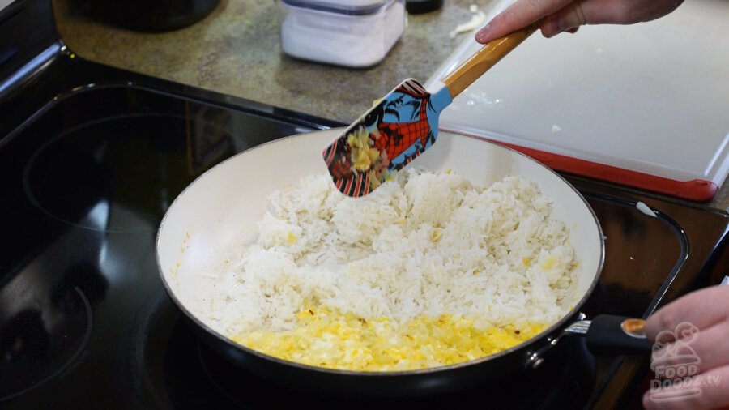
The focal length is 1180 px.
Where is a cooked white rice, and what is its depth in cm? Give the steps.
Location: (399, 256)
Edges: (202, 272), (568, 243)
Apparent size = √((568 - 202)² + (272 - 243)²) = 367 px
Real size ≈ 25.3 cm
Depth = focal length × real size / apparent size = 1180 × 25.3 / 367 = 81.3 cm
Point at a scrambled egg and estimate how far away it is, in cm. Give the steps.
Location: (384, 340)
Edges: (236, 340), (542, 328)
Apparent size = √((542 - 236)² + (340 - 328)²) = 306 px
Real size ≈ 19.1 cm
Depth = focal length × real size / apparent size = 1180 × 19.1 / 306 = 73.7 cm
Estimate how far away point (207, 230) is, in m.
0.837
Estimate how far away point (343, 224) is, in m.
0.842
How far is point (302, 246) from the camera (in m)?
0.836
